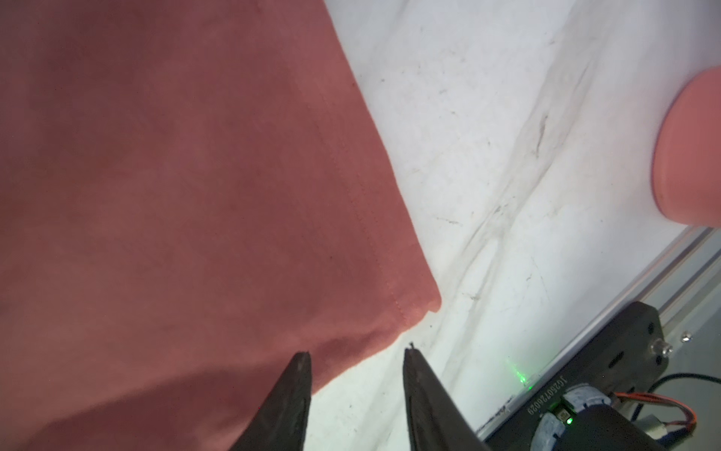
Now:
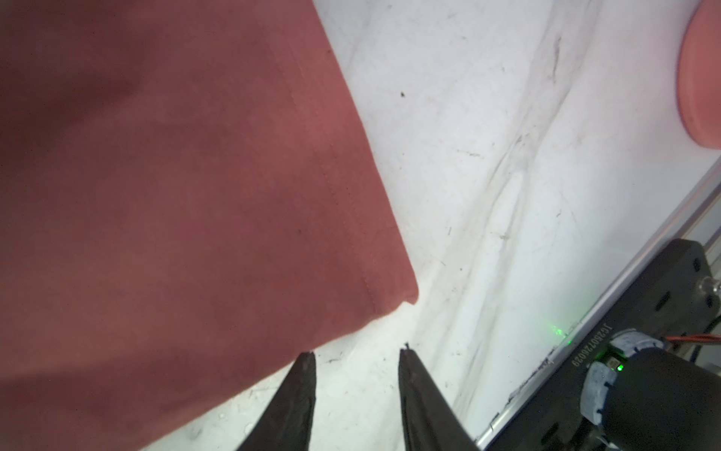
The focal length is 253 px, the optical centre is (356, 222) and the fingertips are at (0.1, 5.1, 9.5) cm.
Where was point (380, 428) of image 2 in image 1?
out of view
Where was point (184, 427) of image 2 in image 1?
out of view
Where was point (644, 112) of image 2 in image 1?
[619, 187]
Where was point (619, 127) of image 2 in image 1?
[593, 200]
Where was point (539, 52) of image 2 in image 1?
[525, 128]
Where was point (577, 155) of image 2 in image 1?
[552, 225]
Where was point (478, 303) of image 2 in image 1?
[444, 357]
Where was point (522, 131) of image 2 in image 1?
[501, 202]
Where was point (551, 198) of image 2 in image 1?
[523, 264]
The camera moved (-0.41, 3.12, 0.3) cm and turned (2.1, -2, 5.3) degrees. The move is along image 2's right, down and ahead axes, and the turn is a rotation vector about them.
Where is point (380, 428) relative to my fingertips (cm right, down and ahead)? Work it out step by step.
In image 1: out of view, so can't triangulate
Depth by eye ≈ 13.5 cm
Right of the camera ≈ 1.3 cm
Down from the camera ≈ 10.3 cm
From the fingertips = (right, down, depth) - fingertips = (1.3, 10.3, 13.5) - (0.1, 5.1, 9.5) = (1.2, 5.2, 4.0) cm
Between the fingers? no
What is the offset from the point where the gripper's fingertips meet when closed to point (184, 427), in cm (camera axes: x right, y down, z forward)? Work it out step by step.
In image 1: out of view, so can't triangulate
Depth by eye ≈ 10.8 cm
Right of the camera ≈ -7.3 cm
Down from the camera ≈ 8.2 cm
From the fingertips = (right, down, depth) - fingertips = (-7.3, 8.2, 10.8) - (0.1, 5.1, 9.5) = (-7.4, 3.1, 1.3) cm
Between the fingers? no
